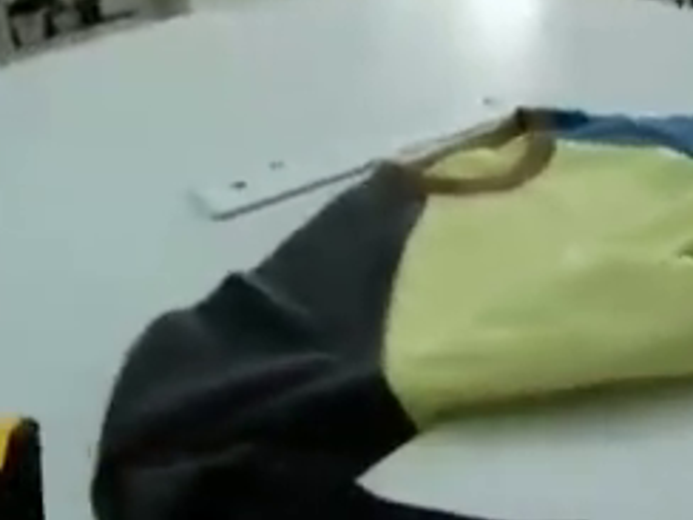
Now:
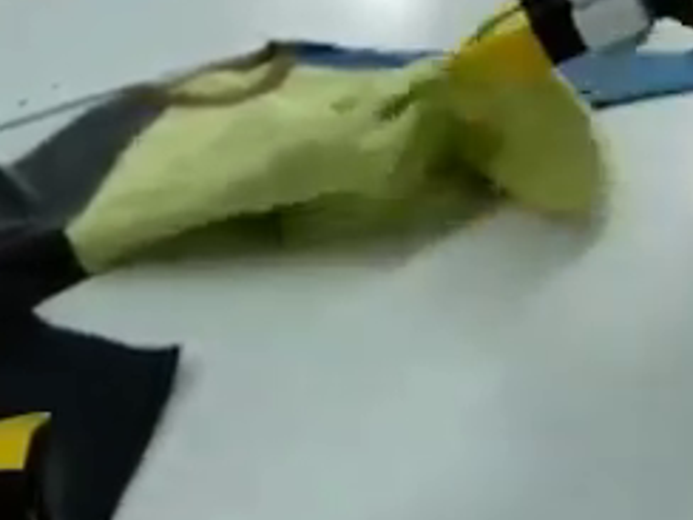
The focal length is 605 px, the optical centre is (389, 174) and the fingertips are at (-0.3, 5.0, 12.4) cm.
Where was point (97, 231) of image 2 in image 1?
[419, 372]
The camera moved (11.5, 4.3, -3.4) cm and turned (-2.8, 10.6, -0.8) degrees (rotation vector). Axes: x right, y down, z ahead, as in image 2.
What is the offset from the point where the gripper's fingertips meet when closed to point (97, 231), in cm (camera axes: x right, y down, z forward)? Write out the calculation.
In image 1: (419, 372)
Lens distortion: too large to triangulate
Depth by eye ≈ 26.8 cm
Right of the camera ≈ -14.1 cm
Down from the camera ≈ 2.8 cm
From the fingertips = (right, down, depth) - fingertips = (-14.1, 2.8, 26.8) - (-0.3, 5.0, 12.4) = (-13.8, -2.2, 14.4) cm
Would closing now pinch that exact spot? no
